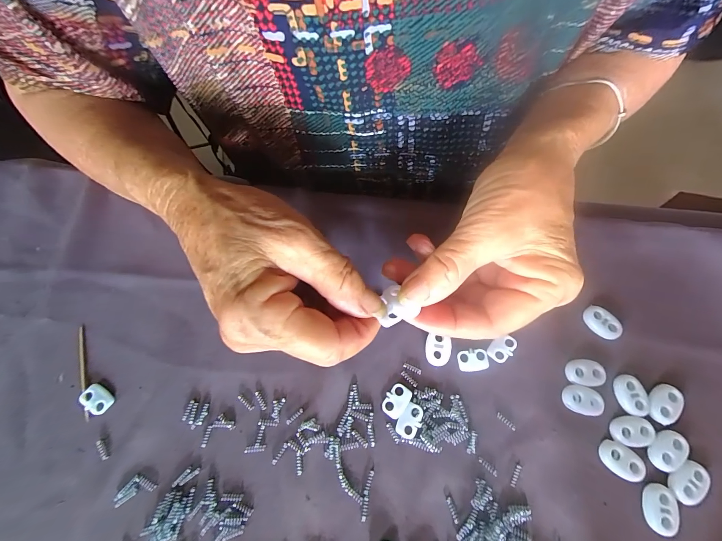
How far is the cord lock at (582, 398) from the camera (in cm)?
18.1
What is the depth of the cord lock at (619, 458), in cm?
17.0
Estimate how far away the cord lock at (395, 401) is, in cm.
18.4
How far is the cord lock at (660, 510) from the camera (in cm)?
16.2
